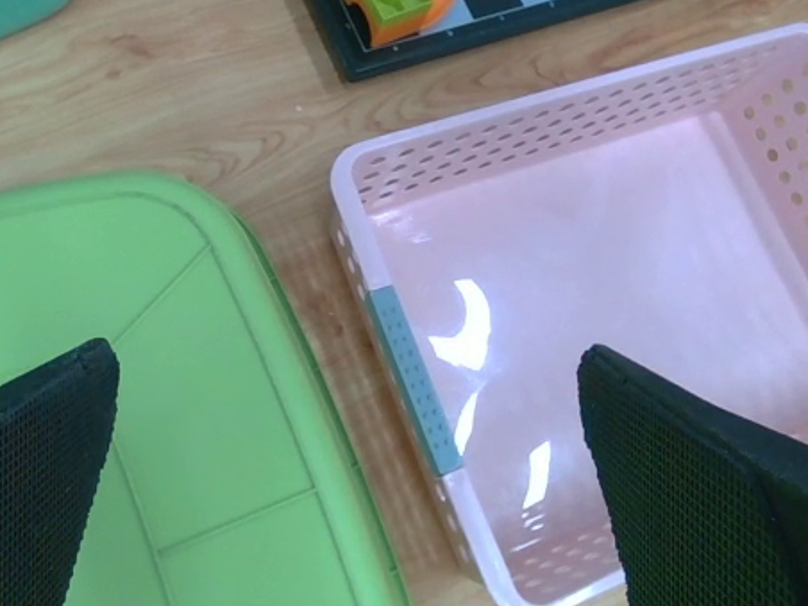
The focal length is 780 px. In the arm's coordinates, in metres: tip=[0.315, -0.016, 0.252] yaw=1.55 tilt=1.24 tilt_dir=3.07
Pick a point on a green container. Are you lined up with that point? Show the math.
Green container: pixel (236, 583)
Where the gripper would land if it went straight down: (280, 451)
Error right in the picture: about -0.013 m
Error up in the picture: about -0.048 m
Picture right, in the arm's axes = (cos(yaw), sin(yaw)) = (cos(1.55), sin(1.55)) = (0.021, 1.000)
Picture up, in the arm's axes = (-sin(yaw), cos(yaw)) = (-1.000, 0.021)
Move = error right * picture right + error up * picture up = -0.013 * (0.021, 1.000) + (-0.048) * (-1.000, 0.021) = (0.048, -0.014) m
Goal = tip + move = (0.315, -0.016) + (0.048, -0.014) = (0.363, -0.030) m
Distance to move = sqrt(0.048^2 + (-0.014)^2) = 0.050 m
Lined up (within 0.02 m)? 0.050 >= 0.02, so no
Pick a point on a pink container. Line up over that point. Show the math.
Pink container: pixel (615, 211)
Where the gripper would land if it went straight down: (280, 451)
Error right in the picture: about 0.195 m
Error up in the picture: about 0.154 m
Picture right, in the arm's axes = (cos(yaw), sin(yaw)) = (cos(1.55), sin(1.55)) = (0.021, 1.000)
Picture up, in the arm's axes = (-sin(yaw), cos(yaw)) = (-1.000, 0.021)
Move = error right * picture right + error up * picture up = 0.195 * (0.021, 1.000) + 0.154 * (-1.000, 0.021) = (-0.150, 0.198) m
Goal = tip + move = (0.315, -0.016) + (-0.150, 0.198) = (0.165, 0.182) m
Distance to move = sqrt((-0.150)^2 + 0.198^2) = 0.248 m
Already lined up (within 0.02 m)? 0.248 >= 0.02, so no
